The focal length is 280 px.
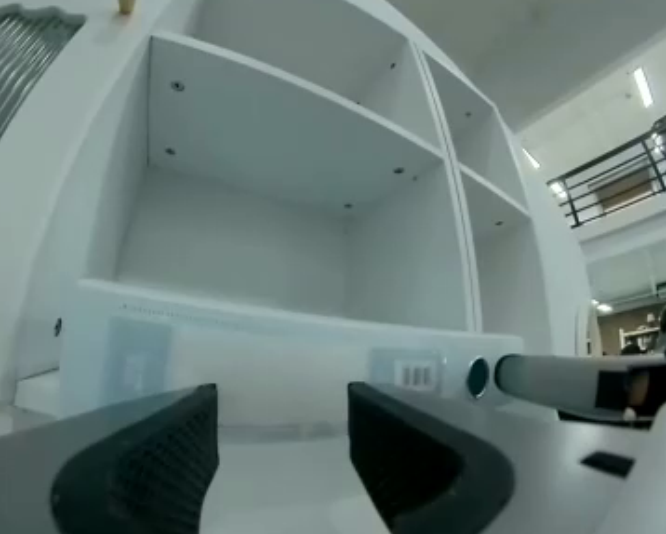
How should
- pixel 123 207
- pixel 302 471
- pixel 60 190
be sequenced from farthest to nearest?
pixel 302 471 → pixel 123 207 → pixel 60 190

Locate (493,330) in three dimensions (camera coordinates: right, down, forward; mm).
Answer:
(336, 133, 561)

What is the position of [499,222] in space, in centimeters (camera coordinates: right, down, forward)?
(35.1, -8.8, 56.0)

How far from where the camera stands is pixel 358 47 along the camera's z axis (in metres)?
0.49

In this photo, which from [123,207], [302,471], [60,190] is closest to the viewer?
[60,190]

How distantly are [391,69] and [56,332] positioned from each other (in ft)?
2.23

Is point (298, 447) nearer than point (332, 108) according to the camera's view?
No

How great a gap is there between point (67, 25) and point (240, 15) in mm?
395

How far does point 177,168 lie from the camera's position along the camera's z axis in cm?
38.9

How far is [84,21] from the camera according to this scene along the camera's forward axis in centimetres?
13.3

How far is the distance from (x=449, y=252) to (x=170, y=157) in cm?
42.0

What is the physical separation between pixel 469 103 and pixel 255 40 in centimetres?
52.4

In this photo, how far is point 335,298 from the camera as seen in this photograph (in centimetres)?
51.8

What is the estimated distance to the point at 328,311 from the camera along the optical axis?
0.50 meters

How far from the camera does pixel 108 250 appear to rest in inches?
10.23

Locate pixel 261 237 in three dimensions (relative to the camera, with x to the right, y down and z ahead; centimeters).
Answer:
(-12.1, -5.0, 46.3)

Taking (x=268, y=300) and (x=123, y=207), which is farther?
(x=268, y=300)

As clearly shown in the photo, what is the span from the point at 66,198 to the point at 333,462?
53.2 centimetres

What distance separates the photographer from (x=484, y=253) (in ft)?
1.99

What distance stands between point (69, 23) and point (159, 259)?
0.32 m

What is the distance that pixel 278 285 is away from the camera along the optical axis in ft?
1.51

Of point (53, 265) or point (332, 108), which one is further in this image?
point (332, 108)

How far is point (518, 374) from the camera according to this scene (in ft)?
0.52
